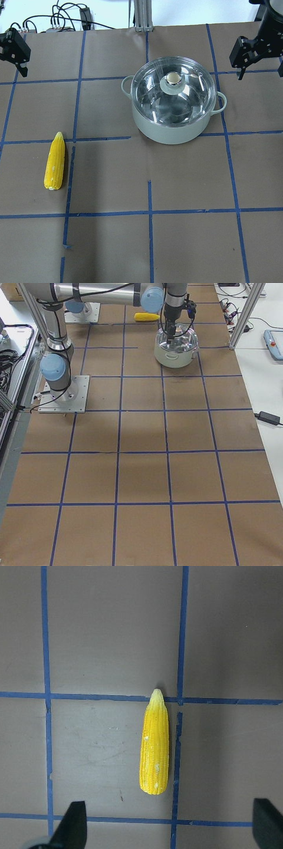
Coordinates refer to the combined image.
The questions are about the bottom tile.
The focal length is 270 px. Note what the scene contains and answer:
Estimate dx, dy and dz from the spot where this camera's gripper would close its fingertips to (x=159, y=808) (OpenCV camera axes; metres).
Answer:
(0.019, 0.136, 0.362)

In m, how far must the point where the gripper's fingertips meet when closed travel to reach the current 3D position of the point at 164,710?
0.307

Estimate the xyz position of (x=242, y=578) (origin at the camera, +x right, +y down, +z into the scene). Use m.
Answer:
(0.168, -0.215, 0.452)

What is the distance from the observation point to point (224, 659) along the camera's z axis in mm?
473

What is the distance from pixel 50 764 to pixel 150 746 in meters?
0.197

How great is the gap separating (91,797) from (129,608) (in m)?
0.352

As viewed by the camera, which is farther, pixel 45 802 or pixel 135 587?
pixel 45 802

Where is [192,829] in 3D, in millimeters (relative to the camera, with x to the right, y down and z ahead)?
(100, 237, 526)

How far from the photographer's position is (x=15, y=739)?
507 mm

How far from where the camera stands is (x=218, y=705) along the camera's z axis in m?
0.487

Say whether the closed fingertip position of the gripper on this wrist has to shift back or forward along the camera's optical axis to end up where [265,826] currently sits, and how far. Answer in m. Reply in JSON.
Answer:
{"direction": "back", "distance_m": 0.030}

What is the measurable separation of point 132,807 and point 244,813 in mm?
212

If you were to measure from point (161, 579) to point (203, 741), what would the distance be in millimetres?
290

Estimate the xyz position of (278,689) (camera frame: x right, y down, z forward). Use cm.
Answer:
(24.2, -3.2, 47.9)

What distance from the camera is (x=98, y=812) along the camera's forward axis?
526 millimetres

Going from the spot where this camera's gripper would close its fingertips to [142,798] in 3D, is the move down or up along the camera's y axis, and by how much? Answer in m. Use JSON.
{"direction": "down", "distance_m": 0.115}

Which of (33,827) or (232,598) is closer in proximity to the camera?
(232,598)

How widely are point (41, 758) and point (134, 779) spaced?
7.04 inches

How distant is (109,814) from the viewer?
526mm

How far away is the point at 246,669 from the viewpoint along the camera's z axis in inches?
18.70

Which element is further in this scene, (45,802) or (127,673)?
(45,802)

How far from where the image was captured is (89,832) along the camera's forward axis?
533 millimetres

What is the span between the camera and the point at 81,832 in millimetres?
137

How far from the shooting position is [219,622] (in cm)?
46.4

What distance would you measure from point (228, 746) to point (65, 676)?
0.319m
